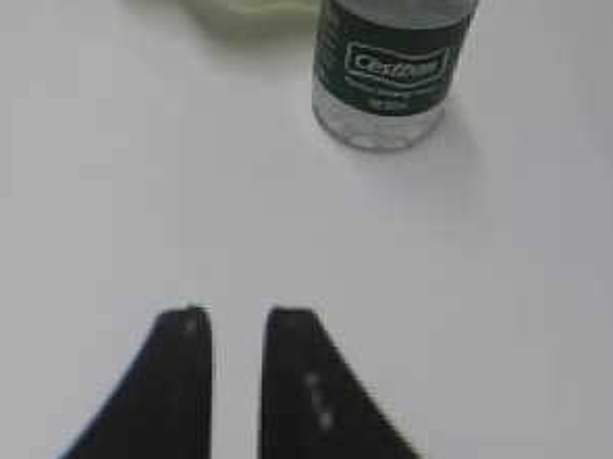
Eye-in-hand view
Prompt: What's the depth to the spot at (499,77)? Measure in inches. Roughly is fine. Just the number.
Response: 20

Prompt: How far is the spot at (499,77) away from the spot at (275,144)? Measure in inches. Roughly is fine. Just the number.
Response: 5

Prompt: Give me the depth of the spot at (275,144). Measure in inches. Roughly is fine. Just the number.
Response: 18

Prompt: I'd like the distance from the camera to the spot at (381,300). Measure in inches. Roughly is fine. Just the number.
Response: 17

